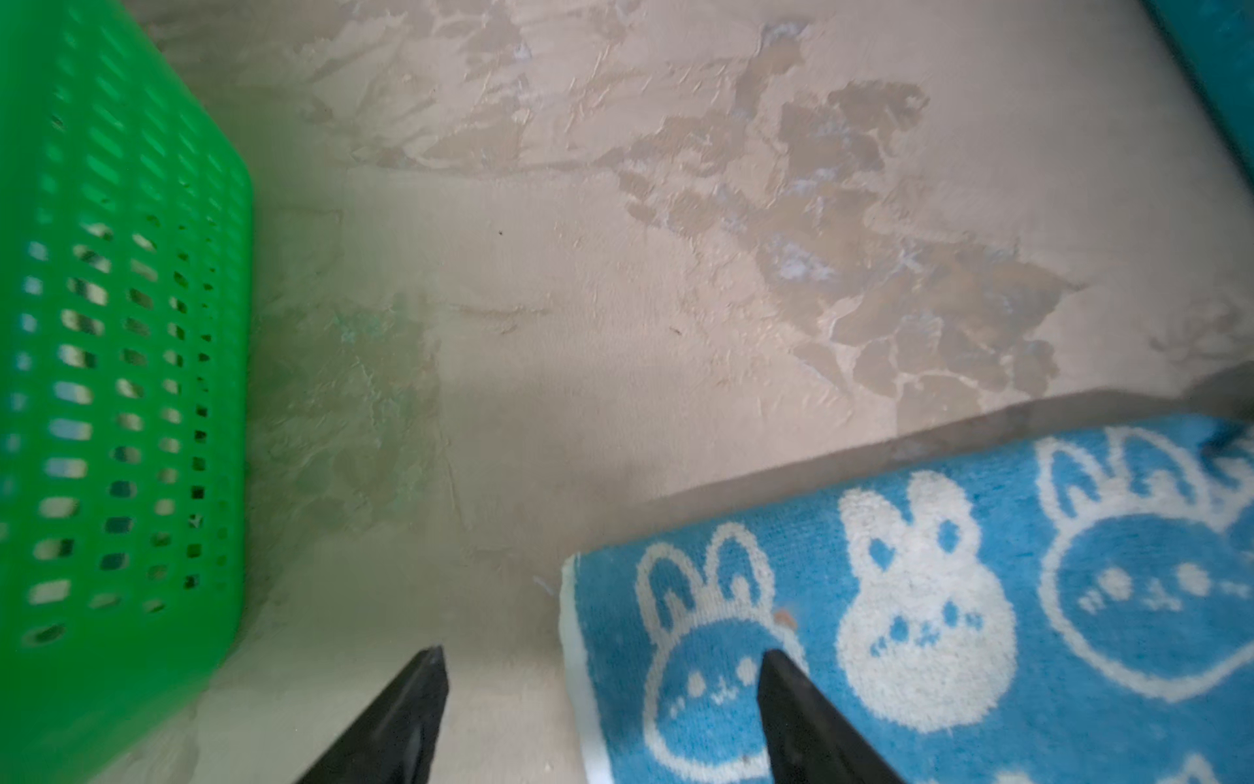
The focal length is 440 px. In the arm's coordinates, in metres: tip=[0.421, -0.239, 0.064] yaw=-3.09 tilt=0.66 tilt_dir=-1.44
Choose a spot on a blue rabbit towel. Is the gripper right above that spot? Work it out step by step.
Blue rabbit towel: pixel (1008, 600)
Spot straight below the gripper: (605, 587)
Error right in the picture: about 0.120 m
Error up in the picture: about -0.004 m
Picture right, in the arm's axes = (cos(yaw), sin(yaw)) = (cos(-3.09), sin(-3.09)) = (-0.999, -0.052)
Picture up, in the arm's axes = (-sin(yaw), cos(yaw)) = (0.052, -0.999)
Move = error right * picture right + error up * picture up = 0.120 * (-0.999, -0.052) + (-0.004) * (0.052, -0.999) = (-0.120, -0.002) m
New position = tip + move = (0.421, -0.239) + (-0.120, -0.002) = (0.301, -0.241) m
Distance to move = sqrt((-0.120)^2 + (-0.002)^2) = 0.120 m
Lined up (within 0.02 m)? 0.120 >= 0.02, so no
